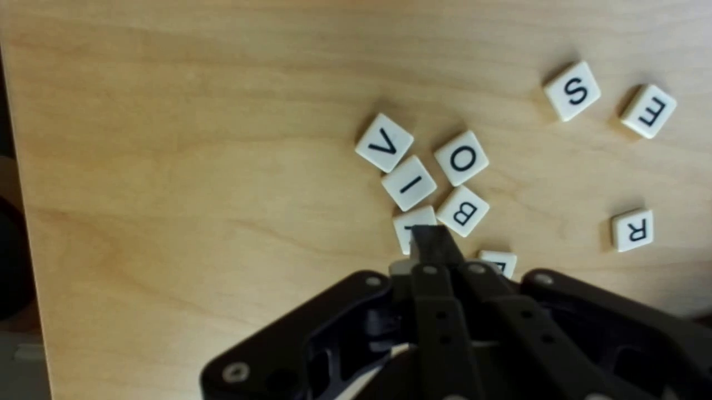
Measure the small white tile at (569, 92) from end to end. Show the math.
True size ≈ 2.0 cm
Edge pixels: (551, 104), (594, 78)
Size in pixels = sqrt((594 - 551)^2 + (104 - 78)^2) = 50 px
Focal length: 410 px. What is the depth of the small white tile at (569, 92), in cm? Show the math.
Distance = focal length * true size / size in pixels = 410 * 2.0 / 50 = 16.4 cm
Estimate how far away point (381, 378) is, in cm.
8.7
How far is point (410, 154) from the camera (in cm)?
17.4
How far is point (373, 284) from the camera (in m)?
0.118
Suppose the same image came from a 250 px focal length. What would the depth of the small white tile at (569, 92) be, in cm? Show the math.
Distance = focal length * true size / size in pixels = 250 * 2.0 / 50 = 10.0 cm
